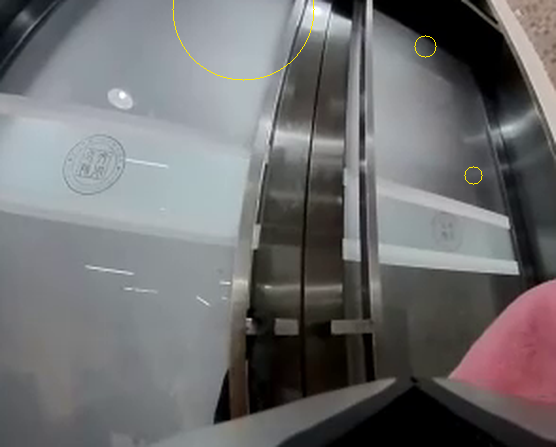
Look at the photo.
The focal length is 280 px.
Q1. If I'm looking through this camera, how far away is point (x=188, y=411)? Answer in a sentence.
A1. The camera sees point (x=188, y=411) at a depth of 0.456 m.

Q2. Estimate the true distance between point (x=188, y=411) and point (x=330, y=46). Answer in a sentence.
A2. Going straight from point (x=188, y=411) to point (x=330, y=46) covers 1.004 m.

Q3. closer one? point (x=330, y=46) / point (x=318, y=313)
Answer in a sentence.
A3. Depth-wise, of point (x=330, y=46) and point (x=318, y=313), the nearer is point (x=318, y=313).

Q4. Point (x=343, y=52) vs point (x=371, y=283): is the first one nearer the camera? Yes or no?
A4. No.

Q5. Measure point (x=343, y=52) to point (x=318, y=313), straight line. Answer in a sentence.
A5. The vector from point (x=343, y=52) to point (x=318, y=313) has a length of 0.804 m.

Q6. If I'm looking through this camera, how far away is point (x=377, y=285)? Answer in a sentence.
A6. The distance from the camera to point (x=377, y=285) is 0.518 m.

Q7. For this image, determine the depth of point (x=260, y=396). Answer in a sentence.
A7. In camera coordinates, point (x=260, y=396) has a depth of 0.409 m.

